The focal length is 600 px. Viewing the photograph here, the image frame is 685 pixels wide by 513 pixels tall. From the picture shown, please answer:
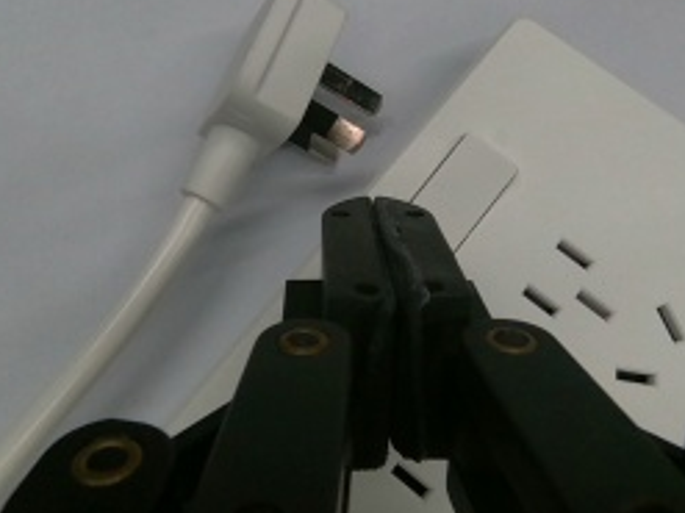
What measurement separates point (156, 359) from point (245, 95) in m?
0.07

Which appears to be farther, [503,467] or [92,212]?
[92,212]

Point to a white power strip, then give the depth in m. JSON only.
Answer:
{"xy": [630, 298], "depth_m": 0.125}

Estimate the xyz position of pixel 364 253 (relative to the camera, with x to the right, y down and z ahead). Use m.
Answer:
(0.003, 0.000, 0.089)

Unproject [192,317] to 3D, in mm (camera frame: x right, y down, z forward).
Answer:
(-36, 15, 144)

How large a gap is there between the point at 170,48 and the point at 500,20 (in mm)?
92

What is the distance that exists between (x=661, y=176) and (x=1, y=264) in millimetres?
155

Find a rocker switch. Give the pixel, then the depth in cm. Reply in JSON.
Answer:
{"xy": [470, 184], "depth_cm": 12.9}

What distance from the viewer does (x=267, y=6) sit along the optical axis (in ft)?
0.42

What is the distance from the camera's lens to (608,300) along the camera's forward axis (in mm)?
125

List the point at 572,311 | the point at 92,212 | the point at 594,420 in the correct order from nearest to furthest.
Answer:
the point at 594,420 < the point at 572,311 < the point at 92,212

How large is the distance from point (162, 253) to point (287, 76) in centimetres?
4.6

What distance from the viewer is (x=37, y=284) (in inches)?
5.67

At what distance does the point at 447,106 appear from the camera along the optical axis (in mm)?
134

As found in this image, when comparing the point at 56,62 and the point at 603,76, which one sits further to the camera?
the point at 56,62

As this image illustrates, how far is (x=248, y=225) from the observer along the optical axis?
0.15 meters

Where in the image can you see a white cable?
(87, 370)

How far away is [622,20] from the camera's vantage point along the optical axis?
17.1 centimetres

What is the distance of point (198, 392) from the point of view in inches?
3.94

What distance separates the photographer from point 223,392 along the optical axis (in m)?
0.10
